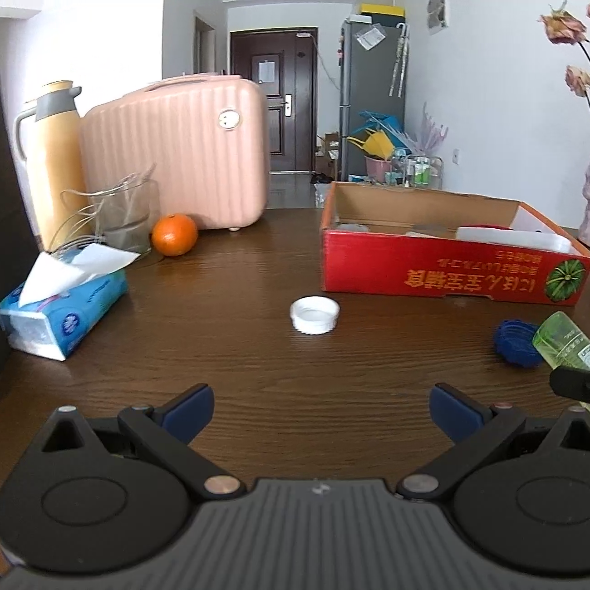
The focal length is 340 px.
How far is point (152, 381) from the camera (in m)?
0.240
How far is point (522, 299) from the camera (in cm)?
34.2
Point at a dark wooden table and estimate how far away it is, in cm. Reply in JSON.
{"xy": [256, 363], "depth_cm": 26.5}
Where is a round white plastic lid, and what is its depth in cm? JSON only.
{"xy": [314, 315], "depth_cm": 29.9}
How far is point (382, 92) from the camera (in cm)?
251.1
